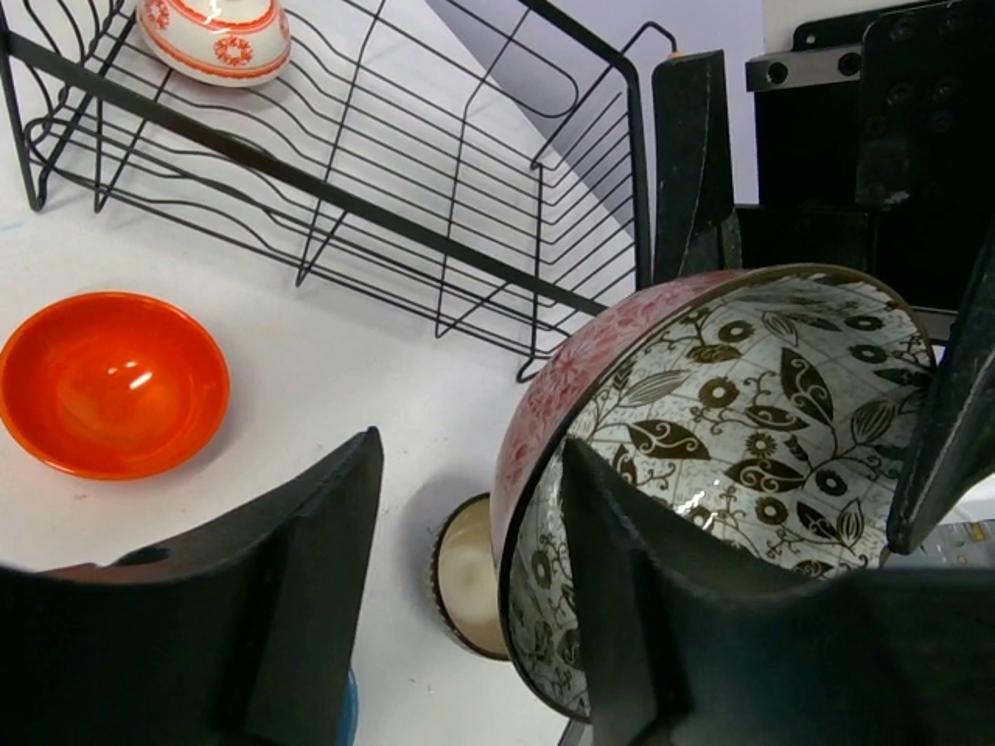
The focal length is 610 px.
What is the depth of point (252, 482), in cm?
40.6
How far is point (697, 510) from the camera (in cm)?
18.3
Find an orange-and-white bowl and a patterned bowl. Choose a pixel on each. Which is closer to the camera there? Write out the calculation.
Orange-and-white bowl: at (215, 34), depth: about 44.8 cm
Patterned bowl: at (731, 420), depth: about 17.5 cm
Comparison: 17.5 < 44.8
Closer: patterned bowl
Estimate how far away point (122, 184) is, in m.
0.431
